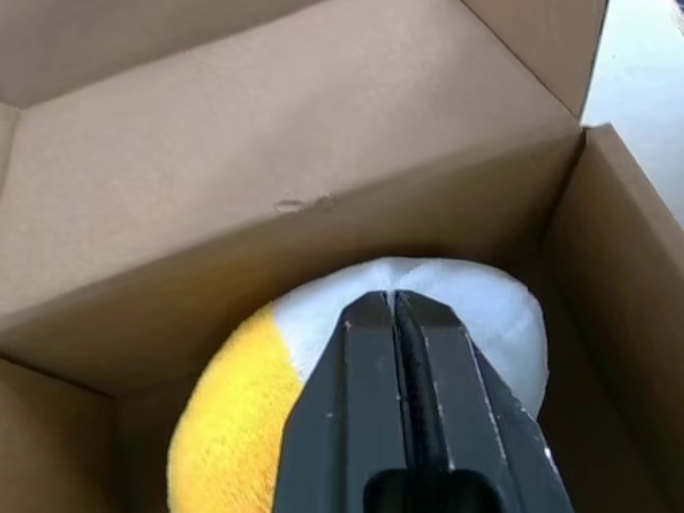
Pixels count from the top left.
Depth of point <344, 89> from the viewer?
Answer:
Depth: 12.7 centimeters.
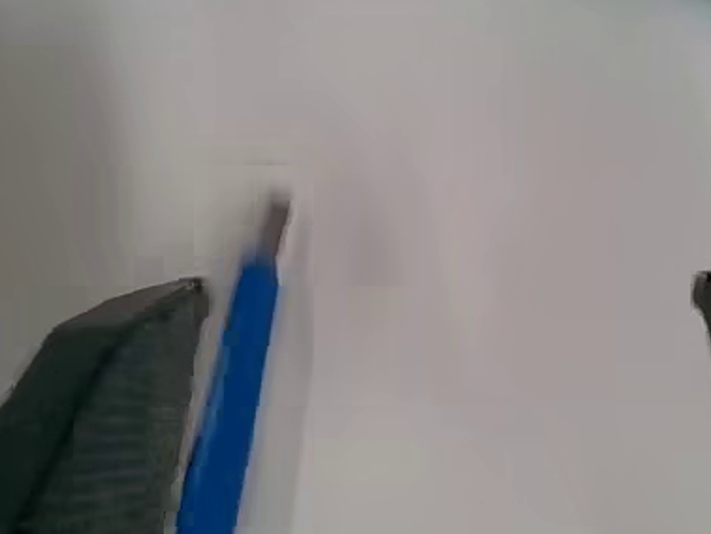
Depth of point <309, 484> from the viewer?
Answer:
Depth: 16.3 centimeters.
